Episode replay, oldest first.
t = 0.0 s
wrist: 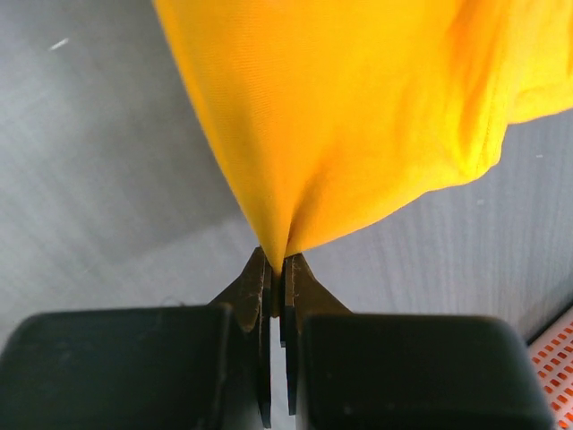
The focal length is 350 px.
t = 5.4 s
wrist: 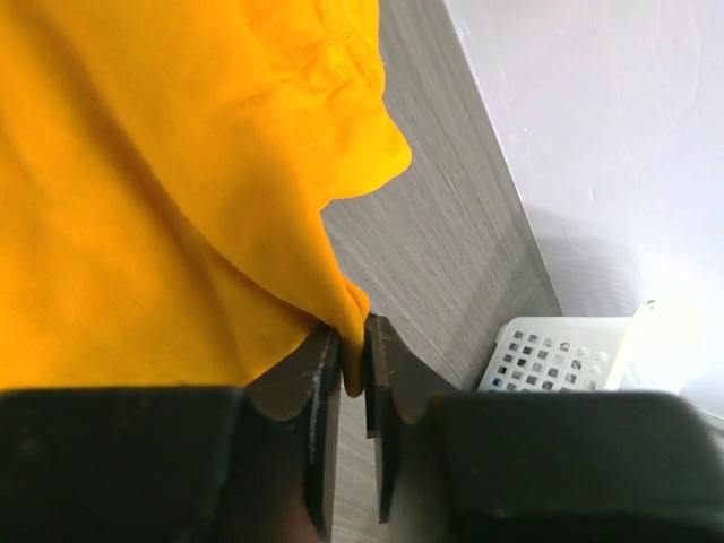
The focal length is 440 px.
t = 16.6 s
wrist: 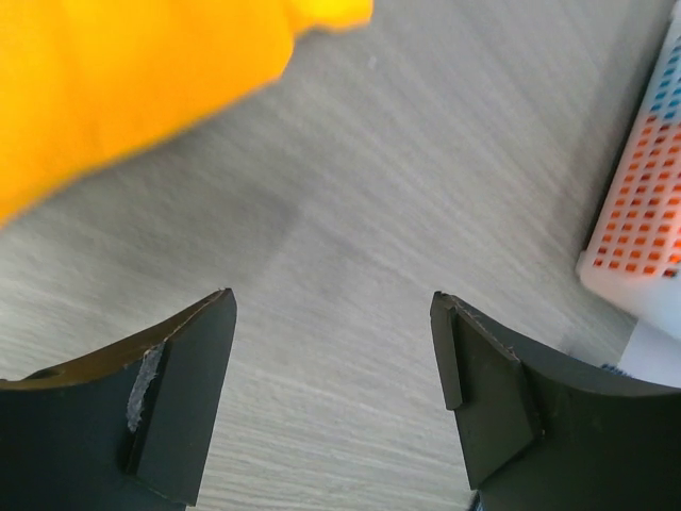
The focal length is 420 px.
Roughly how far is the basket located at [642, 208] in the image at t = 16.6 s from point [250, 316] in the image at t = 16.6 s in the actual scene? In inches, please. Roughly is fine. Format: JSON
{"estimate_in": 12}
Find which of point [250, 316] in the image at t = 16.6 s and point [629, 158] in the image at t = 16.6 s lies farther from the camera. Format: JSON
{"estimate": "point [629, 158] in the image at t = 16.6 s"}
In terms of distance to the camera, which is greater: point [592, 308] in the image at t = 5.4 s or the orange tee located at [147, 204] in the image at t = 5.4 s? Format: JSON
{"estimate": "point [592, 308] in the image at t = 5.4 s"}
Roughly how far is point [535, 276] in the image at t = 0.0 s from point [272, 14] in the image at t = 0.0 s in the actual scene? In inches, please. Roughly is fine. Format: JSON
{"estimate_in": 14}
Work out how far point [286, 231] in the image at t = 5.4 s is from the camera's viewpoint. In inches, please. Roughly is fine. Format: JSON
{"estimate_in": 6}
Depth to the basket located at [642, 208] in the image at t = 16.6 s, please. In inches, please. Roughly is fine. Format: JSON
{"estimate_in": 12}
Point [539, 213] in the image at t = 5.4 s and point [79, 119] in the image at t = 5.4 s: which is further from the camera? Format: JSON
{"estimate": "point [539, 213] in the image at t = 5.4 s"}
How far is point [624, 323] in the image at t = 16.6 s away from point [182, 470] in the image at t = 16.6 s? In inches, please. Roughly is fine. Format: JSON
{"estimate_in": 18}
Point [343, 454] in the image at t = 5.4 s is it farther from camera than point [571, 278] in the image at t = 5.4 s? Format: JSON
{"estimate": false}
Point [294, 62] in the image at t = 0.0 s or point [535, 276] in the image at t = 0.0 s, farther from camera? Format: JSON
{"estimate": "point [535, 276] in the image at t = 0.0 s"}
